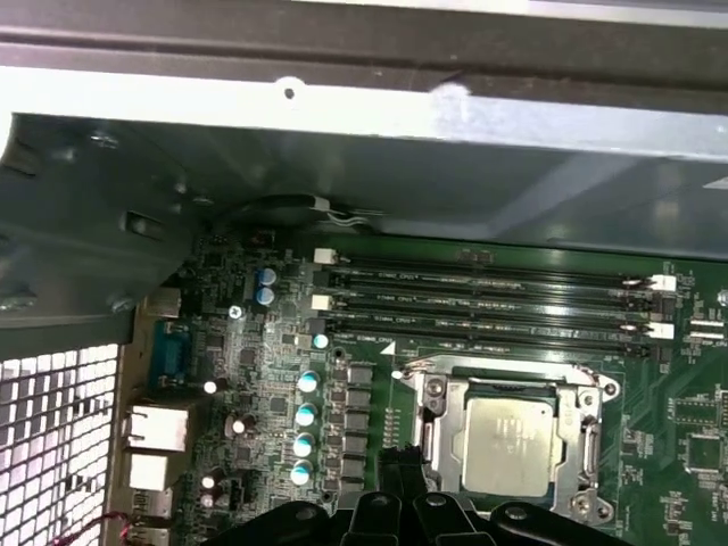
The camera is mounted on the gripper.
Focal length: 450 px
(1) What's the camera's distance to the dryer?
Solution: I don't see any dryer in this image.
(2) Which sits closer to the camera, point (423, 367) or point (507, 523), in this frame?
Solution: point (507, 523)
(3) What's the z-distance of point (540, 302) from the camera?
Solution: 20.7 centimeters
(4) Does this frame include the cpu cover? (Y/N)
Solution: Y
